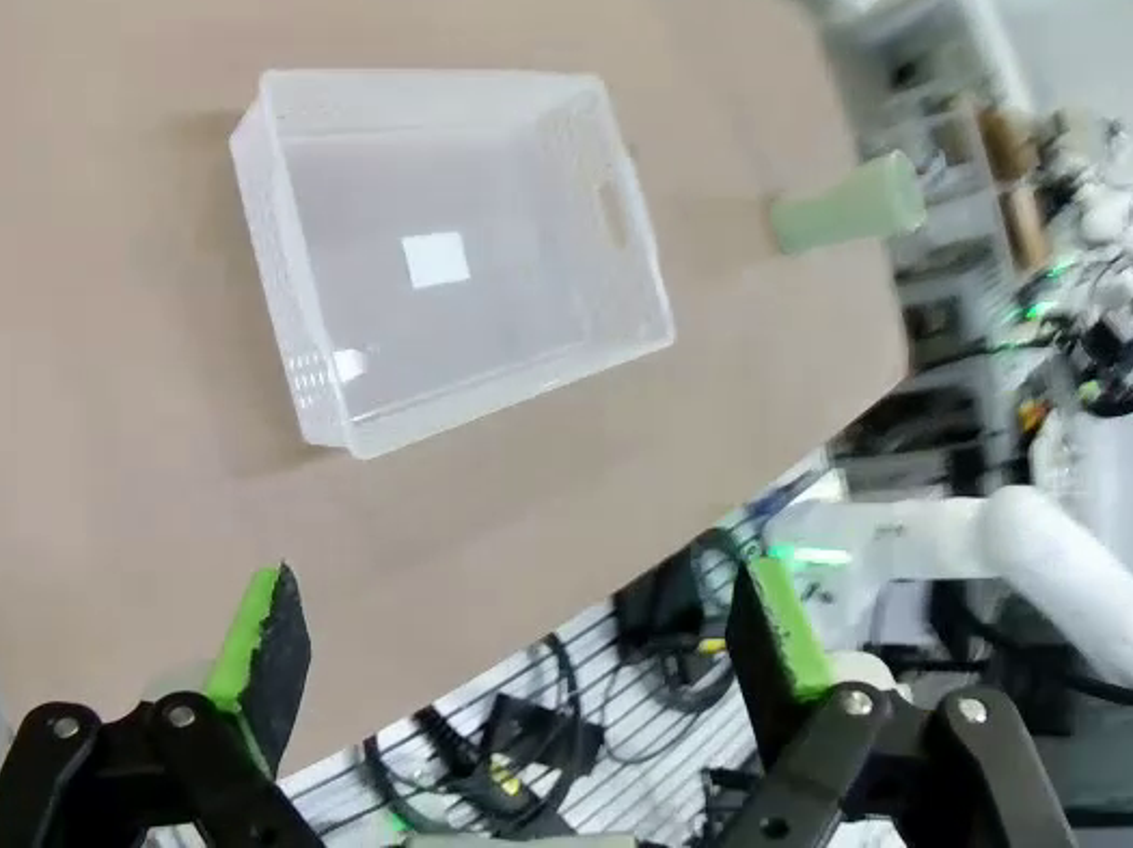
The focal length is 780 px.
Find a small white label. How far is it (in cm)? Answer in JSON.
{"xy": [437, 255], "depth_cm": 53.7}
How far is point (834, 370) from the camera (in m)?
0.88
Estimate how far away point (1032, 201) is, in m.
2.15
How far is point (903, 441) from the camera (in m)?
2.42
